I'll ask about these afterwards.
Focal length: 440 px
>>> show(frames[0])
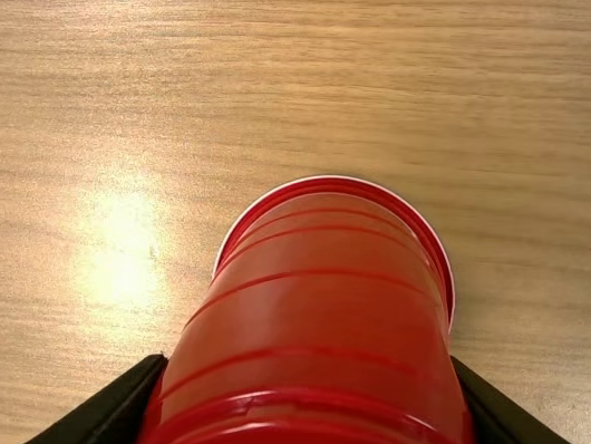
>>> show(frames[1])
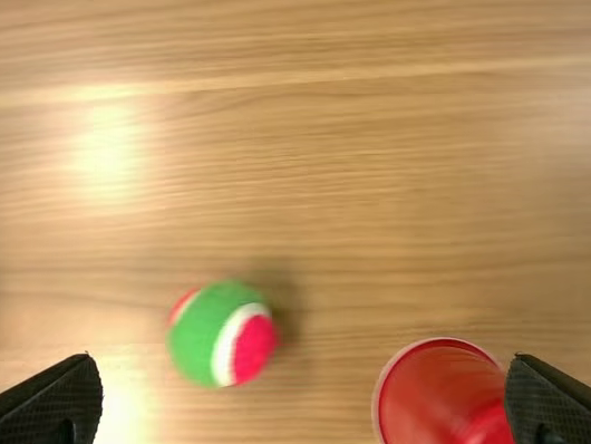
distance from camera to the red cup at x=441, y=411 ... 209 millimeters
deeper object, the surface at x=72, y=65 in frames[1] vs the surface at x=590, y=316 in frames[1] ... the surface at x=72, y=65 in frames[1]
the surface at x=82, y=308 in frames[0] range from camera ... 184 millimeters
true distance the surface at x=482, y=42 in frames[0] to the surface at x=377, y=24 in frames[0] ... 37 millimeters
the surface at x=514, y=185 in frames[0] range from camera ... 157 millimeters
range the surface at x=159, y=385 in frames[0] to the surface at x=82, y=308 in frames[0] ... 118 millimeters
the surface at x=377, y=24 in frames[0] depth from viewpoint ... 149 millimeters
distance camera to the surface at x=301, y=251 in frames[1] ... 315 millimeters
